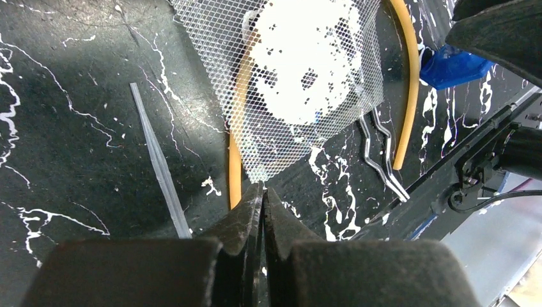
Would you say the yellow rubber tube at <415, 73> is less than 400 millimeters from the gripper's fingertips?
yep
